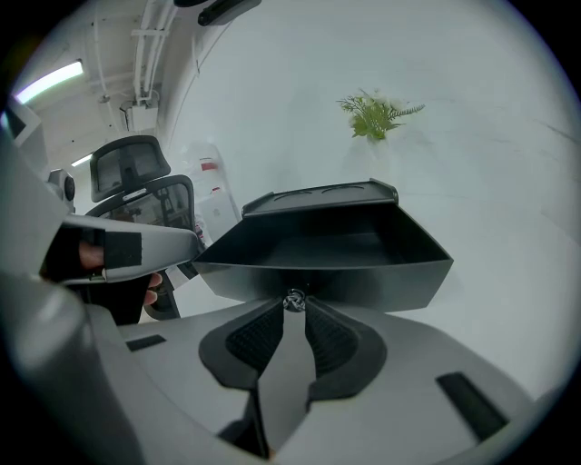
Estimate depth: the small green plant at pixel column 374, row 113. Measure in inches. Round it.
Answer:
9 inches
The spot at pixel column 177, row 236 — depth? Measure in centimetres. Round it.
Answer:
8 centimetres
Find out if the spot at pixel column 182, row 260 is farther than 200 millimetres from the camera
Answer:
no
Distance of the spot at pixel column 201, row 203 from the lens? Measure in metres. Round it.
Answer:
0.95 metres
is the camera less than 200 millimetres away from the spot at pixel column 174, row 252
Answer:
yes
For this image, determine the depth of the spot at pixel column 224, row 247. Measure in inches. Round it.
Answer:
7 inches
